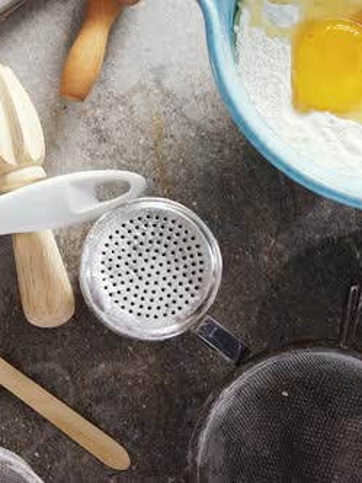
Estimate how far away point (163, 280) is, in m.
0.853
